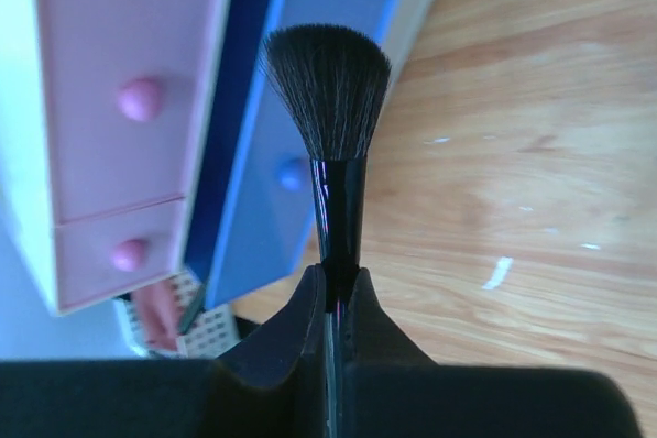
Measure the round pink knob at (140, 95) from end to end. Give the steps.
True size ≈ 2.1 cm
Endpoints: (140, 78), (140, 121)
Apparent size = 121 - 78 = 43 px
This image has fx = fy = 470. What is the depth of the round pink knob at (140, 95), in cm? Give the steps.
Depth = focal length × true size / apparent size = 470 × 2.1 / 43 = 23.0 cm
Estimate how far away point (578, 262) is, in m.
0.301
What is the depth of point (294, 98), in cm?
11.4
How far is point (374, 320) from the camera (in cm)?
9.7
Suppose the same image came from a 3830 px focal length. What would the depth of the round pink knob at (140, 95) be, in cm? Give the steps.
Depth = focal length × true size / apparent size = 3830 × 2.1 / 43 = 187.0 cm
